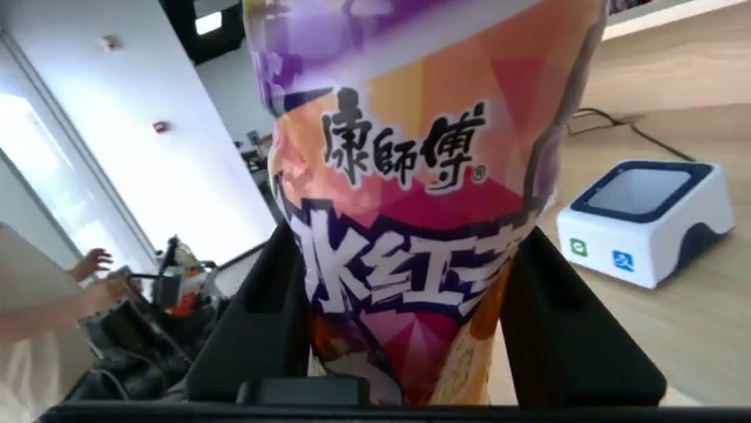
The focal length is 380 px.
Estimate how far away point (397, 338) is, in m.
0.08
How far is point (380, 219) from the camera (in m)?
0.07
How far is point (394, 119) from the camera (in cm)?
5.8
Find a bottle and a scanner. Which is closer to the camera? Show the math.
Bottle: at (410, 201), depth ~ 6.4 cm
Scanner: at (640, 223), depth ~ 31.3 cm
Depths: 6.4 < 31.3
Closer: bottle
